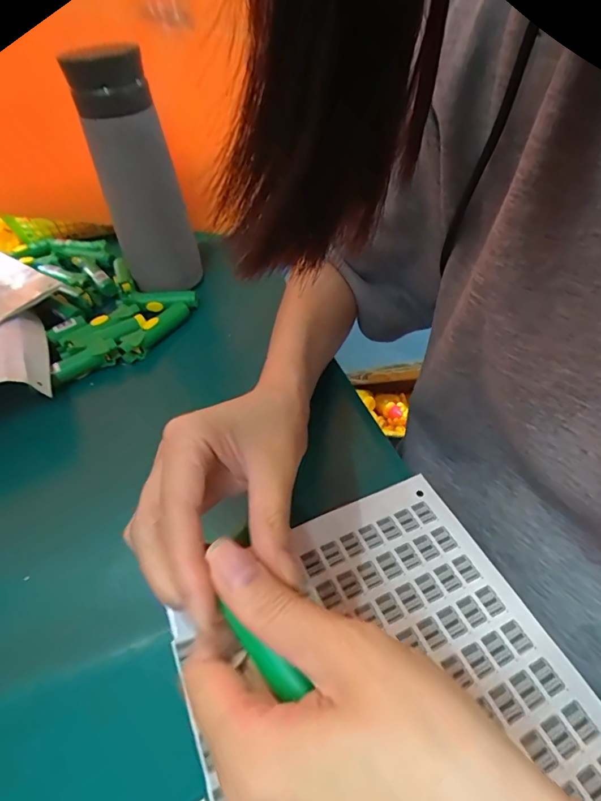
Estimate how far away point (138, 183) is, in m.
0.388
